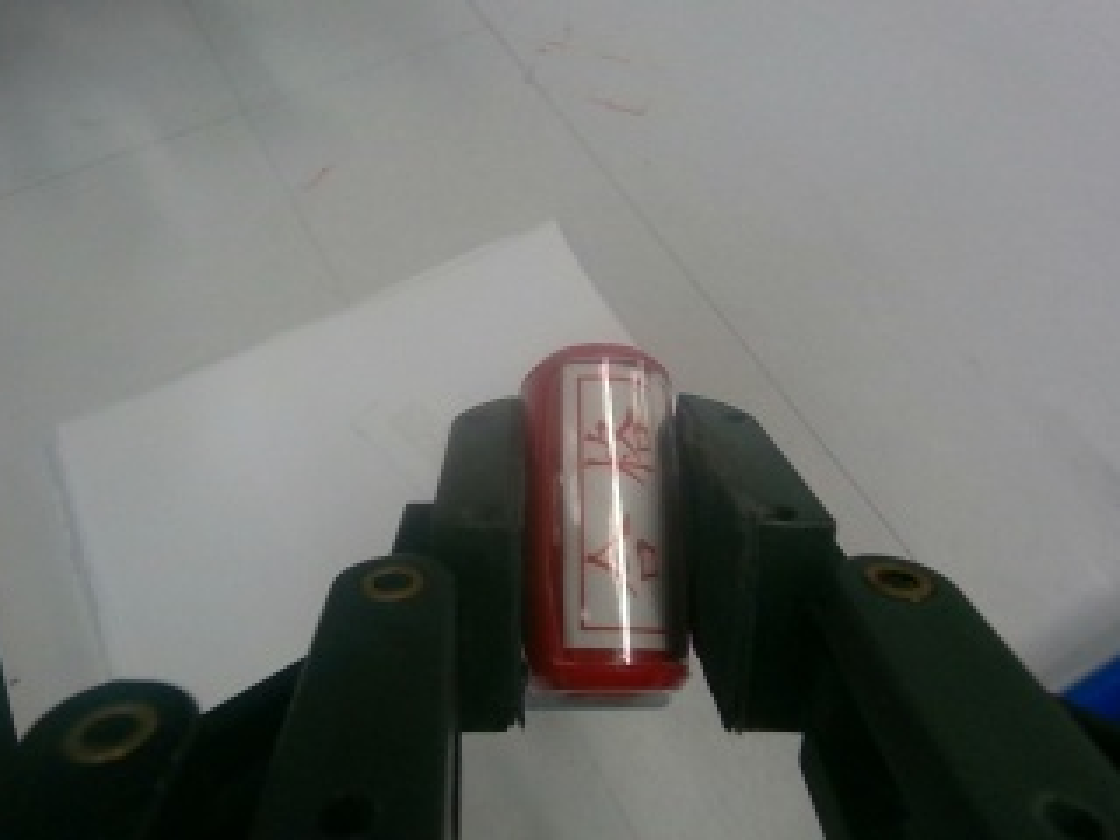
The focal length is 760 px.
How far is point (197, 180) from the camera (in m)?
0.24
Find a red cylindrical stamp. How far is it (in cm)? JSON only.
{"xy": [607, 617], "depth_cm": 8.8}
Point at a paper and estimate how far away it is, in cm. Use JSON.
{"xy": [246, 477], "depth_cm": 19.0}
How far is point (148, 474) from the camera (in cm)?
19.0
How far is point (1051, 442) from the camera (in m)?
0.20
